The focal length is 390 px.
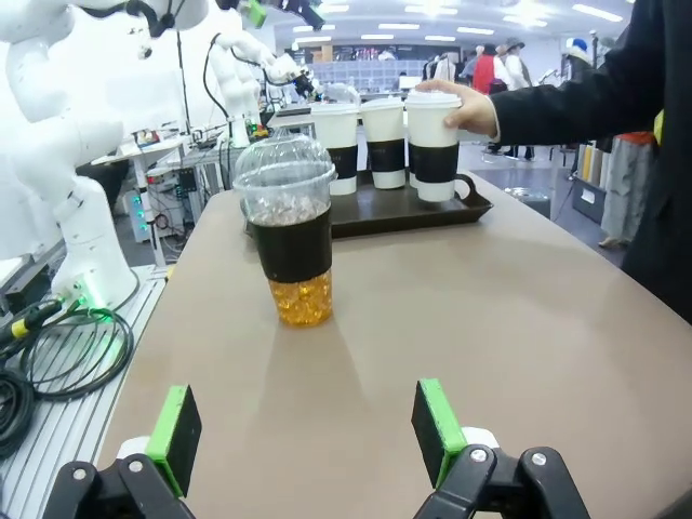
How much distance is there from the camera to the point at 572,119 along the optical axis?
49.3 cm

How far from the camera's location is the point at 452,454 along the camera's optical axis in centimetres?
10.6

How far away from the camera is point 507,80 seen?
15.246ft

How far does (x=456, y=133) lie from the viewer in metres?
0.568

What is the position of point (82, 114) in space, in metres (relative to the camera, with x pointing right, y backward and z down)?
(-0.485, -0.564, -0.287)

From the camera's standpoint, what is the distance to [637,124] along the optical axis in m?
0.461

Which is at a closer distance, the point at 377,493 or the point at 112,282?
the point at 377,493

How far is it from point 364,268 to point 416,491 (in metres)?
0.301

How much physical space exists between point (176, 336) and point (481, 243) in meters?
0.409

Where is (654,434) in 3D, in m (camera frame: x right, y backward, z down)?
(0.238, -0.215, 0.127)

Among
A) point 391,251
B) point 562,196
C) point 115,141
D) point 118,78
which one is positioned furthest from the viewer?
point 562,196

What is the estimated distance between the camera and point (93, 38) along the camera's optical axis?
6.332 feet

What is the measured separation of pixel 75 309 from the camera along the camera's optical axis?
0.632m

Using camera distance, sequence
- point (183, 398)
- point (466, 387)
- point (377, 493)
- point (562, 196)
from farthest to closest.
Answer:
point (562, 196) → point (466, 387) → point (377, 493) → point (183, 398)

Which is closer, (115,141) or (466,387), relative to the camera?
(466,387)

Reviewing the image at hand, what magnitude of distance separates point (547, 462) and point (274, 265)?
287 millimetres

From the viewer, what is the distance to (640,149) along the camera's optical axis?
2022 millimetres

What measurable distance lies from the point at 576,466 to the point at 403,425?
0.428 ft

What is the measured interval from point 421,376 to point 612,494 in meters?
0.181

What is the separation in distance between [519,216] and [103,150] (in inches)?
30.37

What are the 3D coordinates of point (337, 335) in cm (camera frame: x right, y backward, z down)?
(-0.8, -36.9, 6.2)

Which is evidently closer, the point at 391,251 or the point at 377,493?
the point at 377,493

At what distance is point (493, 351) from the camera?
329mm
